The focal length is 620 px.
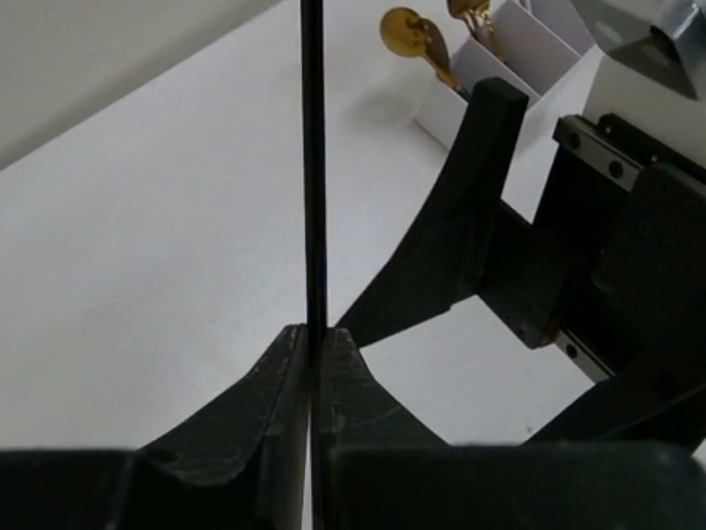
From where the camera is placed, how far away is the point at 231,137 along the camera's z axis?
598mm

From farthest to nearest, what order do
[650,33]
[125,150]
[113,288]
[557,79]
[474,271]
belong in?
[557,79] > [125,150] > [113,288] > [474,271] > [650,33]

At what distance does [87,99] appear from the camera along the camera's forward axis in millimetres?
568

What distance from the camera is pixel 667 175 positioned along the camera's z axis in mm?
191

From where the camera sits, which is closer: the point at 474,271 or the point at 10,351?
the point at 474,271

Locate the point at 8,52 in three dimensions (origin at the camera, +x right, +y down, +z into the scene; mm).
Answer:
(-260, -160, 456)

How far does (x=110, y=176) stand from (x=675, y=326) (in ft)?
1.63

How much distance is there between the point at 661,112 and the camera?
7.81 inches

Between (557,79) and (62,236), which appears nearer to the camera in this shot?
(62,236)

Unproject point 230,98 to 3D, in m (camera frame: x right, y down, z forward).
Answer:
(-0.124, -0.167, 0.616)

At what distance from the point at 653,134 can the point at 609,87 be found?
22 mm

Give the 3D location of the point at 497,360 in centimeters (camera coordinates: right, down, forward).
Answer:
(13.2, 8.8, 56.6)

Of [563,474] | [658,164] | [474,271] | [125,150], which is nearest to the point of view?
[563,474]

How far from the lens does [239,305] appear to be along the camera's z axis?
53.2 cm

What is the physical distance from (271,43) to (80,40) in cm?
21.1

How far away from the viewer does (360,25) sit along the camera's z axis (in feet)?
2.28

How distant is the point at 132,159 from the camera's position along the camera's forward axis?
565 mm

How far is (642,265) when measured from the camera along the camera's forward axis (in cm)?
20.6

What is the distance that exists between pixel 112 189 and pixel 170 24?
0.17 meters

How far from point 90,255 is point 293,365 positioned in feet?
1.51

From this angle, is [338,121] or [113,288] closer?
[113,288]

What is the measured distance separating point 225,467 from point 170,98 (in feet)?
1.93

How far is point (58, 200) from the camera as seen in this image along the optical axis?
1.747 ft
